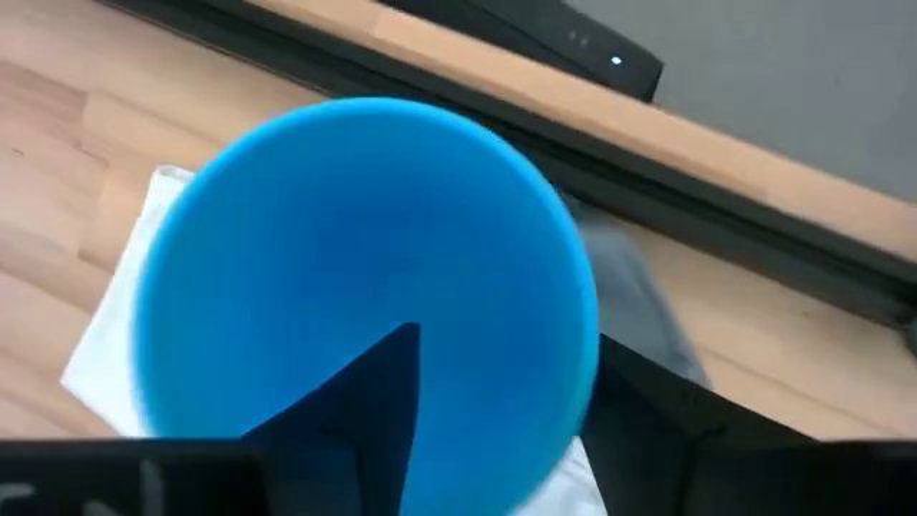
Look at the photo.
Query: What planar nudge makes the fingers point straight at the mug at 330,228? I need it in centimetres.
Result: 4.1 to the left / 2.4 up
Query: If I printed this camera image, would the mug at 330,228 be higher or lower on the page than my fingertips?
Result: higher
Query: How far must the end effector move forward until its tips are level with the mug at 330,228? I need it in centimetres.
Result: 1.1
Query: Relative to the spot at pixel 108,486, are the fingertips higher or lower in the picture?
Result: higher
